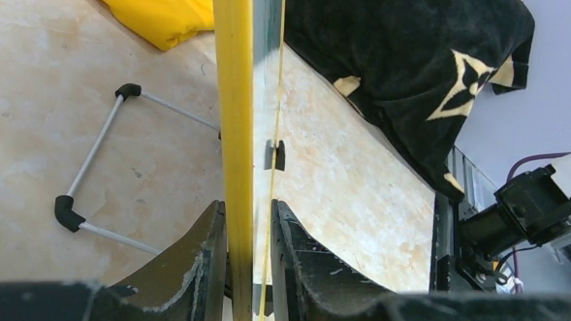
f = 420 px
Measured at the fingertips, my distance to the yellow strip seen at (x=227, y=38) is 79 mm.
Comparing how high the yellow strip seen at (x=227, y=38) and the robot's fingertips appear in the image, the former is higher.
